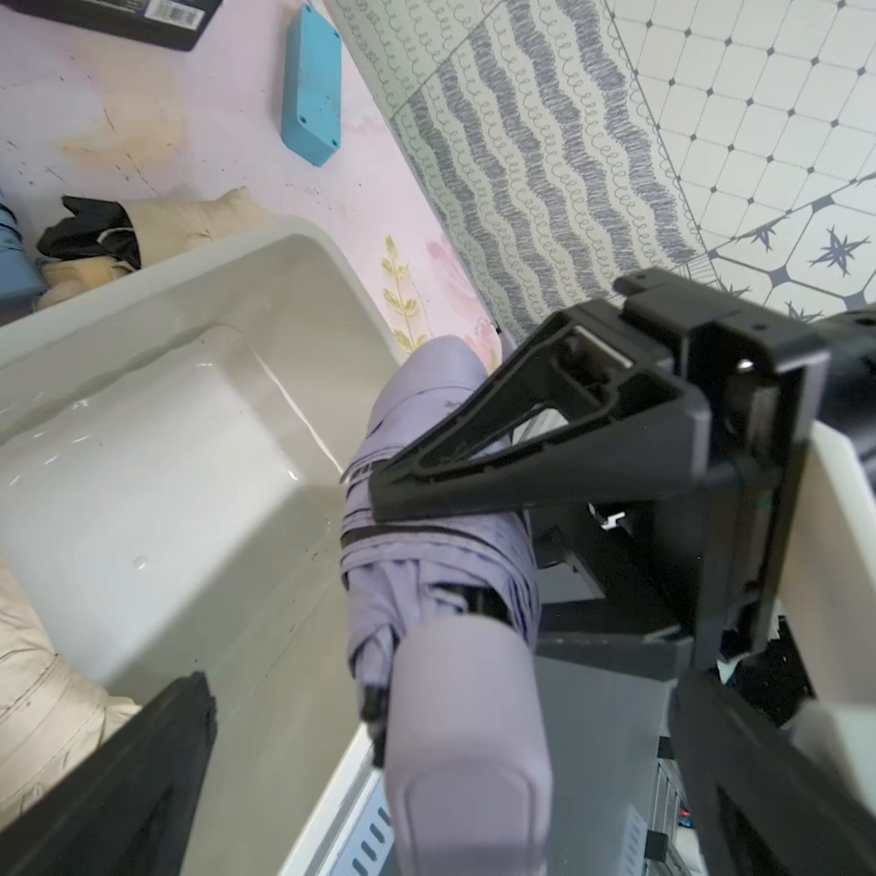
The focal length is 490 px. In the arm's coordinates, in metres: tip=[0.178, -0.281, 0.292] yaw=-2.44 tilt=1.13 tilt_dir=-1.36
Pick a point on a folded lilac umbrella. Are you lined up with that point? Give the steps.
Folded lilac umbrella: pixel (439, 577)
Where the gripper would land if lowered straight down: (442, 704)
Offset right in the picture ~ 0.004 m
Offset up in the picture ~ 0.024 m
Picture right, in the arm's axes = (cos(yaw), sin(yaw)) = (cos(-2.44), sin(-2.44)) = (-0.764, -0.645)
Picture up, in the arm's axes = (-sin(yaw), cos(yaw)) = (0.645, -0.764)
Move = offset right * picture right + offset up * picture up = 0.004 * (-0.764, -0.645) + 0.024 * (0.645, -0.764) = (0.012, -0.021) m
New position = tip + move = (0.178, -0.281) + (0.012, -0.021) = (0.190, -0.302) m
Length of the move = sqrt(0.012**2 + (-0.021)**2) = 0.024 m
Lined up (within 0.02 m)? 0.024 >= 0.02, so no
